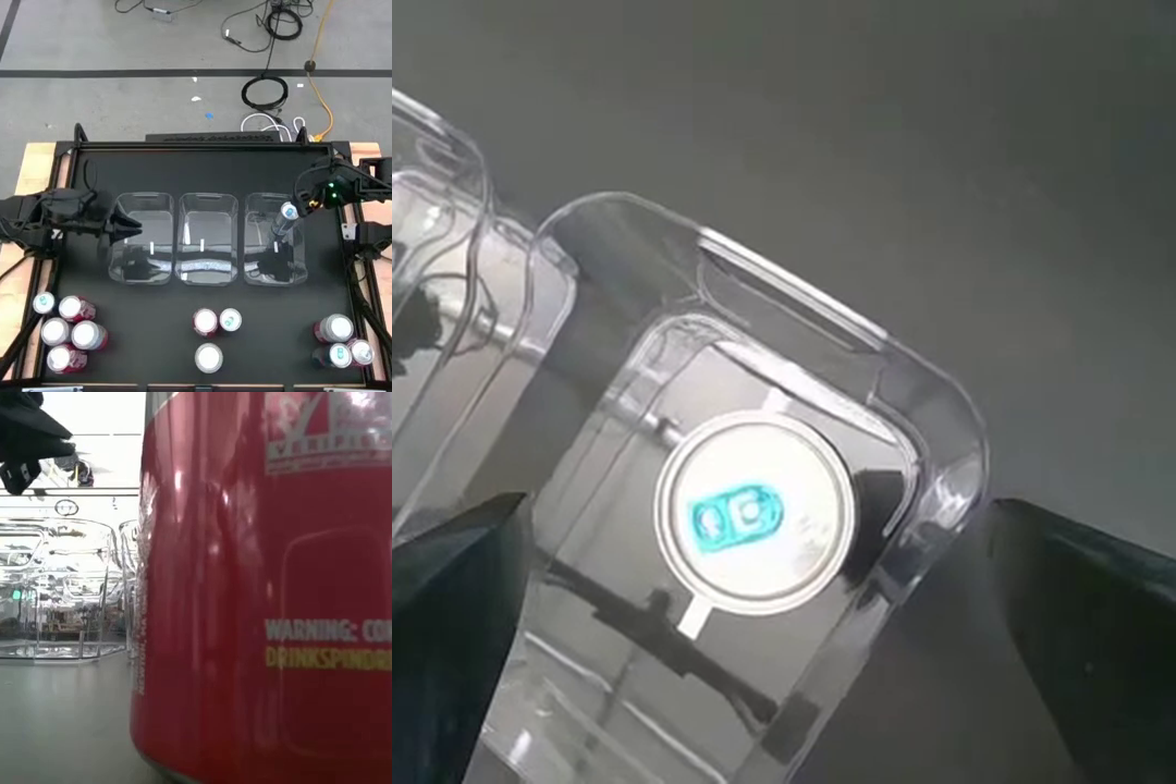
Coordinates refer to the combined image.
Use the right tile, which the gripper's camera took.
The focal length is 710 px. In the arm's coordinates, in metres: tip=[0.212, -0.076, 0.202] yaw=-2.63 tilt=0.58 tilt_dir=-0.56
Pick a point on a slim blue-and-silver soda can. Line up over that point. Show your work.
Slim blue-and-silver soda can: pixel (754, 513)
Where the gripper would land: (824, 512)
Gap right in the picture: about -0.017 m
Gap up in the picture: about -0.001 m
Picture right, in the arm's axes = (cos(yaw), sin(yaw)) = (cos(-2.63), sin(-2.63)) = (-0.872, -0.490)
Picture up, in the arm's axes = (-sin(yaw), cos(yaw)) = (0.490, -0.872)
Move = gap right * picture right + gap up * picture up = -0.017 * (-0.872, -0.490) + (-0.001) * (0.490, -0.872) = (0.014, 0.009) m
Target = tip + move = (0.212, -0.076) + (0.014, 0.009) = (0.226, -0.067) m
Length of the move = sqrt(0.014^2 + 0.009^2) = 0.017 m
Lined up already (within 0.02 m)? 0.017 < 0.02, so yes
